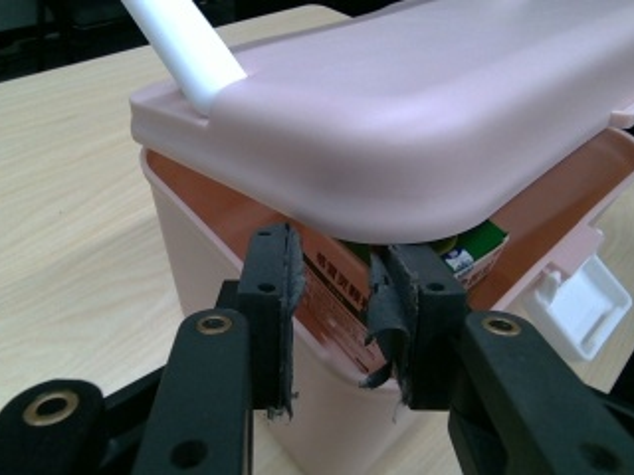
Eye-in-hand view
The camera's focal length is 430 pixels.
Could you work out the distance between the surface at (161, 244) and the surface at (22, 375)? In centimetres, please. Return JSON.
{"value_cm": 11.9}
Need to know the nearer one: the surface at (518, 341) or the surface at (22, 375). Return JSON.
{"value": "surface at (518, 341)"}
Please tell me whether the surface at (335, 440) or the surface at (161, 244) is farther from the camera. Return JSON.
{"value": "surface at (161, 244)"}
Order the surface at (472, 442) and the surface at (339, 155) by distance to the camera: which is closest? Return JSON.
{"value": "surface at (472, 442)"}
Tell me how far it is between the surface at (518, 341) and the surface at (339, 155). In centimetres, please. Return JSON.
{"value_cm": 4.9}
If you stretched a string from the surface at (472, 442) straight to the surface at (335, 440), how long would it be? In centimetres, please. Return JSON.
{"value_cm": 10.5}
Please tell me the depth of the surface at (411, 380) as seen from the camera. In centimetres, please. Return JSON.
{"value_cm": 8.0}
